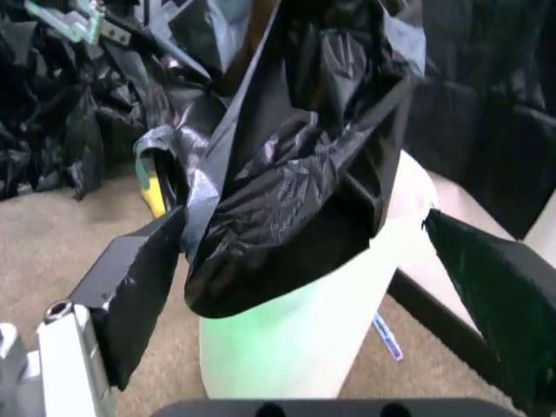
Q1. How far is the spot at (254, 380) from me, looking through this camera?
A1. 280 mm

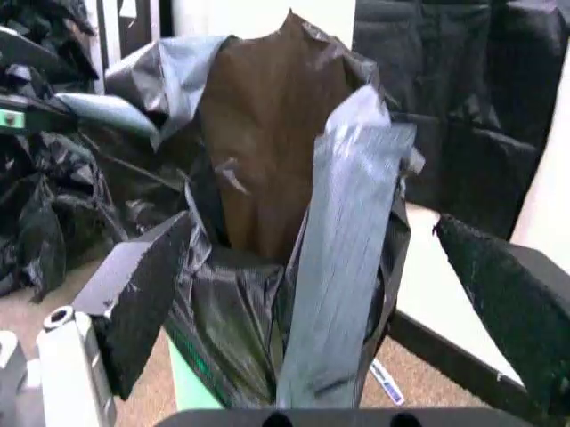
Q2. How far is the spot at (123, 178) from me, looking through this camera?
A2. 250 mm

